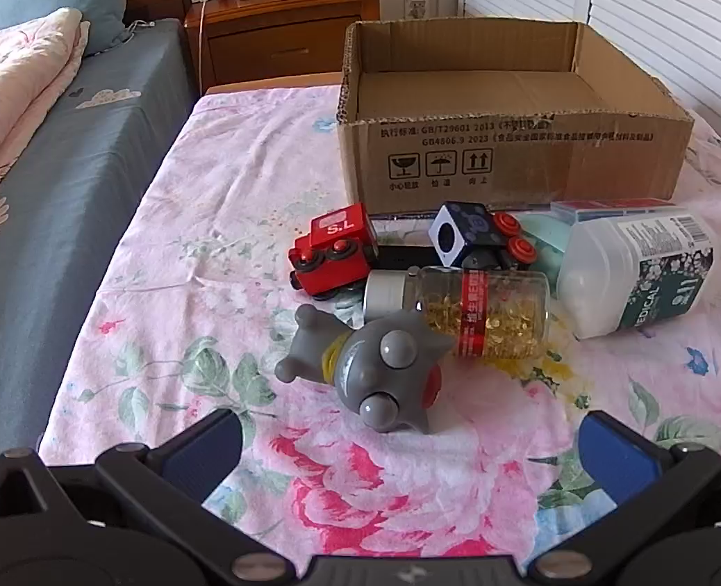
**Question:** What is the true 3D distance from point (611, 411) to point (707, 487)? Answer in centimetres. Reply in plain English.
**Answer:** Point (611, 411) and point (707, 487) are 18.5 cm apart.

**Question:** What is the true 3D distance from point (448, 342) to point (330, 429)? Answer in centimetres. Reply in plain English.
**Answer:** Point (448, 342) and point (330, 429) are 7.3 cm apart.

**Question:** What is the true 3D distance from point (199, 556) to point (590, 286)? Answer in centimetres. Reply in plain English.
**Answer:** Point (199, 556) and point (590, 286) are 23.6 cm apart.

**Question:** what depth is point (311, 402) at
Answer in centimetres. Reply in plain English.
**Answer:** Point (311, 402) sits 26.5 cm from the camera.

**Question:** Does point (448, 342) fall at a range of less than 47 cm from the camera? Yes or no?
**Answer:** Yes

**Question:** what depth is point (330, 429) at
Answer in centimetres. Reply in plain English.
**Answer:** The camera's distance to point (330, 429) comes out to 25.2 cm.

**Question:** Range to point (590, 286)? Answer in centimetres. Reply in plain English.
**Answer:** Point (590, 286) sits 24.8 cm from the camera.

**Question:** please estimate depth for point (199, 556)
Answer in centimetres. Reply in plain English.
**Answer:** The camera's distance to point (199, 556) comes out to 6.3 cm.

